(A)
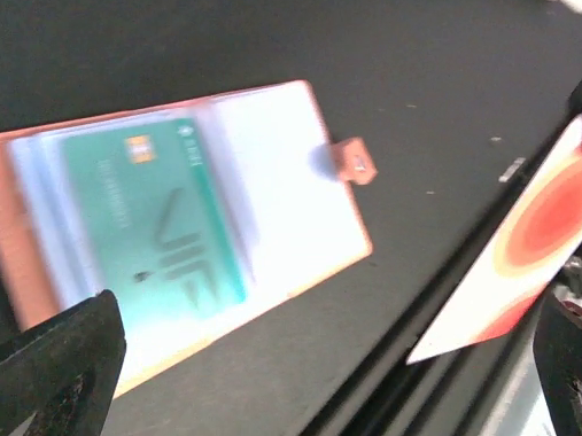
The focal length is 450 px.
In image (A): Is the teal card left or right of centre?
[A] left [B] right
[A] left
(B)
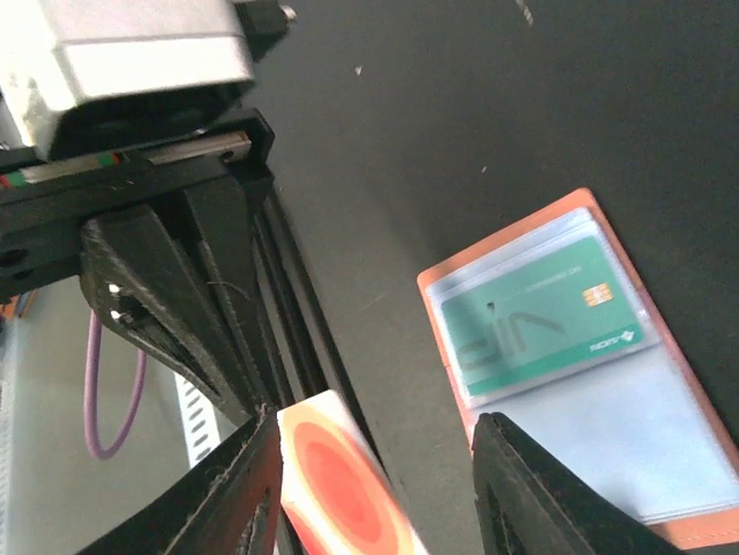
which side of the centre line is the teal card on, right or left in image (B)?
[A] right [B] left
[A] right
